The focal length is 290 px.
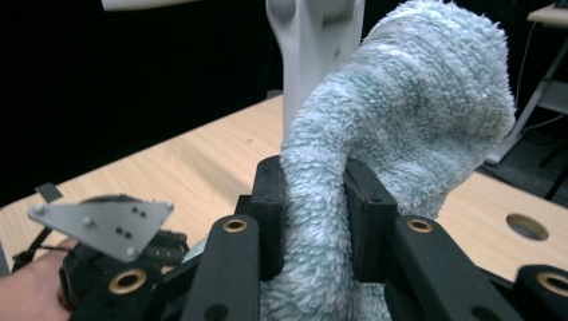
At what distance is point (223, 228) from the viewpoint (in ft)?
0.219

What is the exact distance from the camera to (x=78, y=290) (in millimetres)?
212

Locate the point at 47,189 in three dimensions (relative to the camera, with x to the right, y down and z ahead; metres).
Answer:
(-0.361, 0.045, 0.442)

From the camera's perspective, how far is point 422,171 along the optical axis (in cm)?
10.6

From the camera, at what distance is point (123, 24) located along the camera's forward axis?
940 mm

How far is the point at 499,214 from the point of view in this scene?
42.1cm

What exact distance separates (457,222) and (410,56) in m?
0.393

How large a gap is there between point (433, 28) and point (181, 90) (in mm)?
1192

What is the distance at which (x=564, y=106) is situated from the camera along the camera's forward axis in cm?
151.7

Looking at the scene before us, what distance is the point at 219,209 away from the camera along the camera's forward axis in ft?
1.373

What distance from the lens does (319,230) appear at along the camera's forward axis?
77mm

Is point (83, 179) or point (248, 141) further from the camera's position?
point (248, 141)

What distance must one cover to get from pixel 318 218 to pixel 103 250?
0.175 m

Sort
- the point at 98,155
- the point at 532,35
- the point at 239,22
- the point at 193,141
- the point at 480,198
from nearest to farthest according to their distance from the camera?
the point at 480,198 < the point at 193,141 < the point at 98,155 < the point at 239,22 < the point at 532,35

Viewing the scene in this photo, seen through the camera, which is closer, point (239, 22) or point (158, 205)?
point (158, 205)

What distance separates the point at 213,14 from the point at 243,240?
128.9 centimetres

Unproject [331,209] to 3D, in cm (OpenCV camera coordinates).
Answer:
(1.3, 1.4, 8.0)
